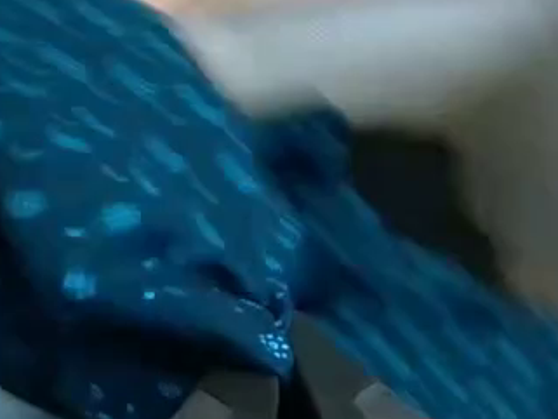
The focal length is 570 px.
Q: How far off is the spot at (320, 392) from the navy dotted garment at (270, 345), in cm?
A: 1.2 centimetres
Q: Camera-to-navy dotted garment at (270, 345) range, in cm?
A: 8.3 centimetres
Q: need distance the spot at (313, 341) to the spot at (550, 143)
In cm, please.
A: 16.8 centimetres
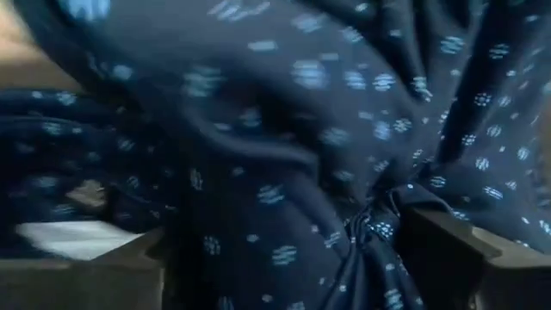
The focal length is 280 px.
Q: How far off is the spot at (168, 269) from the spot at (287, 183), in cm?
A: 3.4 centimetres
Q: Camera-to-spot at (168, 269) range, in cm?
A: 6.3 centimetres
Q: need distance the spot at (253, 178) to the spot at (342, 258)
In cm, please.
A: 3.3 centimetres
